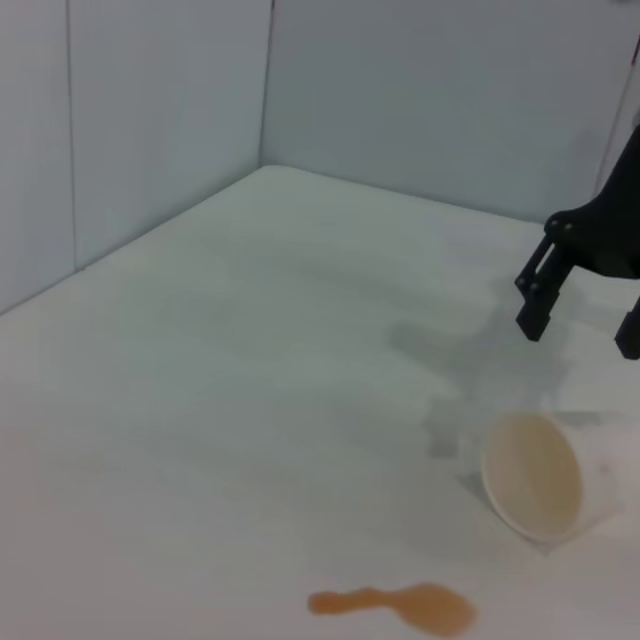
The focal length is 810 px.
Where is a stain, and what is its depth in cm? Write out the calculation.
Pixel: (396, 607)
Edge pixels: (330, 590), (474, 617)
Size in the image = √((474 − 330)² + (617 − 590)²) = 147 px
Physical size ≈ 7.3 cm
Distance from the camera = focal length × physical size ÷ size in the image = 810 × 7.3 ÷ 147 = 40.2 cm
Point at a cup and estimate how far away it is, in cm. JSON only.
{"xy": [540, 475], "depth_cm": 46.5}
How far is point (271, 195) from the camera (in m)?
0.913
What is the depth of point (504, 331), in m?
0.685
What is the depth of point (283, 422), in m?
0.539
